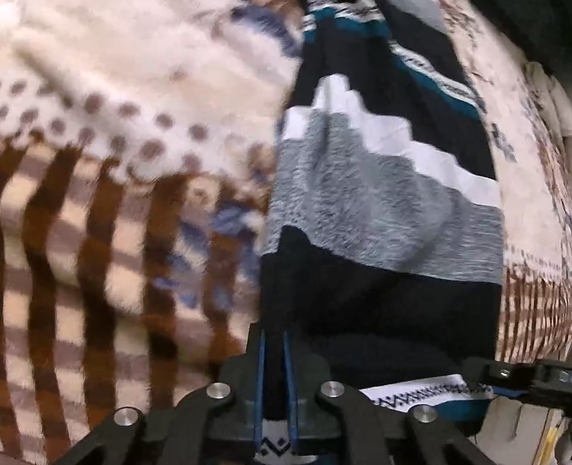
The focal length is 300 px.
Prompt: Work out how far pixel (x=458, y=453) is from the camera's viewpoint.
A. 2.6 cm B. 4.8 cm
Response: B

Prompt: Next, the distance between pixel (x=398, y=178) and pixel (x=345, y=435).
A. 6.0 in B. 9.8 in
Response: A

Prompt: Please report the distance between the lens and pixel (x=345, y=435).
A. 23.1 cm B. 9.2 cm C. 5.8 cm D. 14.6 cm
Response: C

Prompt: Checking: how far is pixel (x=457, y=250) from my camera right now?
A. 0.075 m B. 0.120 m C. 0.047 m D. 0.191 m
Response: D

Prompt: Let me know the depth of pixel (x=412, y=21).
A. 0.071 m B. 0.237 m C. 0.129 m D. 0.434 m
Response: B

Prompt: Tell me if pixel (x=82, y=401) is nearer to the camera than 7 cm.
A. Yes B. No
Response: B

